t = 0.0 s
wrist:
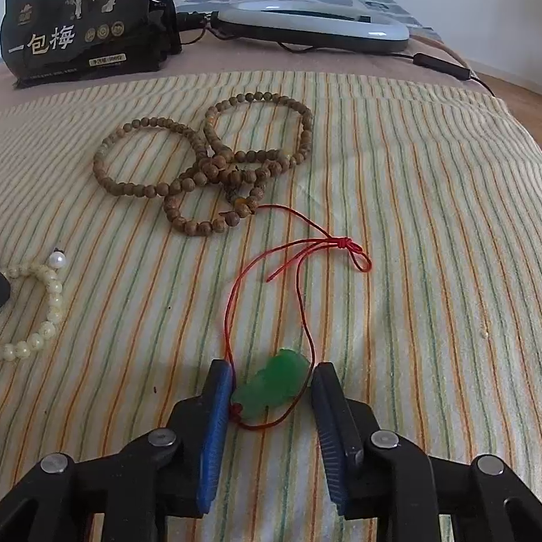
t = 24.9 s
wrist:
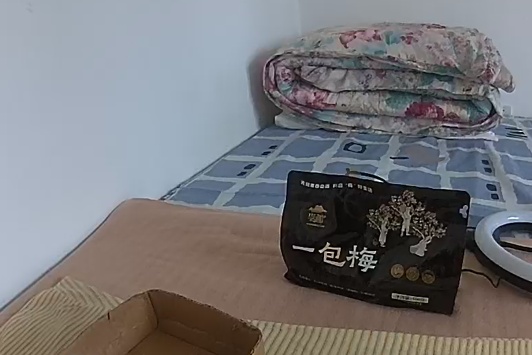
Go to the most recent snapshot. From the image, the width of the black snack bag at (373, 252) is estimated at 6.0in.
